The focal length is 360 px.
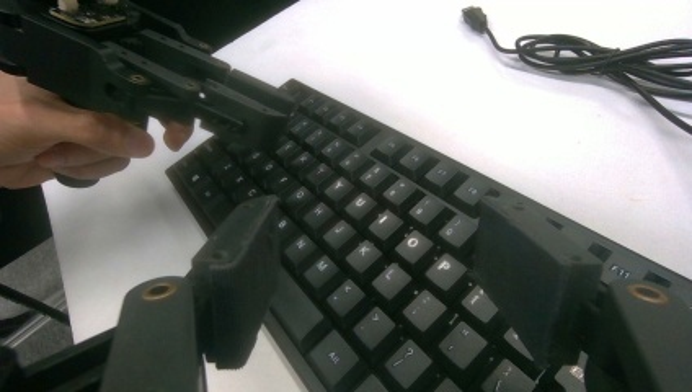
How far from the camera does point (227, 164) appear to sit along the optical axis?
0.24 meters

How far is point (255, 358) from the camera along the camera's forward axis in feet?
0.56

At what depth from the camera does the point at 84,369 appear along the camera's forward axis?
6.0cm

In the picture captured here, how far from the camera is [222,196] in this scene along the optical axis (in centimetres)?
22.6

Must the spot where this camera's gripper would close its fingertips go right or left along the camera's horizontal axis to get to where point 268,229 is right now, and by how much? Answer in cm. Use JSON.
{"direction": "left", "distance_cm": 2.8}

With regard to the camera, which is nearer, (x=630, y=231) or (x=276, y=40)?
(x=630, y=231)

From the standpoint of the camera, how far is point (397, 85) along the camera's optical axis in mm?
286

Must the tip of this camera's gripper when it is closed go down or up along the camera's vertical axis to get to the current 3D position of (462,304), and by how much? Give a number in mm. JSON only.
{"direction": "down", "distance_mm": 36}

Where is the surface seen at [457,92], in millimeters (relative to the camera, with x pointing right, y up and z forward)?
(83, 76, 260)

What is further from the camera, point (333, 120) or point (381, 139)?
point (333, 120)

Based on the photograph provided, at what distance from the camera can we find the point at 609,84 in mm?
224

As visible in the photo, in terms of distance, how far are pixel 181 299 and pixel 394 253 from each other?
0.376 feet

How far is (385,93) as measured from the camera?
28.3 cm

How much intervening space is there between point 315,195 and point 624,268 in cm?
14.5

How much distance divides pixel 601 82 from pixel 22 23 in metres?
0.31

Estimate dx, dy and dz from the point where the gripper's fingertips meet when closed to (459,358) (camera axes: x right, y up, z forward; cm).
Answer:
(3.2, -5.2, 1.6)

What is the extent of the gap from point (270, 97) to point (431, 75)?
0.14 meters

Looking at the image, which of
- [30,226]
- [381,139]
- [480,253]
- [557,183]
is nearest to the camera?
[480,253]

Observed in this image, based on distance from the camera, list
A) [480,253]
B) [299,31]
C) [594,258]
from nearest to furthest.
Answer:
[594,258], [480,253], [299,31]

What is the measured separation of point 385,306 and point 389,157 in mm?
86

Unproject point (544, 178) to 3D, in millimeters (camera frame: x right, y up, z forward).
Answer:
(108, 9, 193)

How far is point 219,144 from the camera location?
0.27 m

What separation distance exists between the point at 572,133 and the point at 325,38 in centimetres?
26.5

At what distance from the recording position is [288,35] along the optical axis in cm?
40.9

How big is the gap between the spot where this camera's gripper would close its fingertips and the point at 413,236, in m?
0.06

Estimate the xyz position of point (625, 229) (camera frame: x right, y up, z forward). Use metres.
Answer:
(0.130, -0.016, 0.163)

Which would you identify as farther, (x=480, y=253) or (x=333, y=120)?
(x=333, y=120)
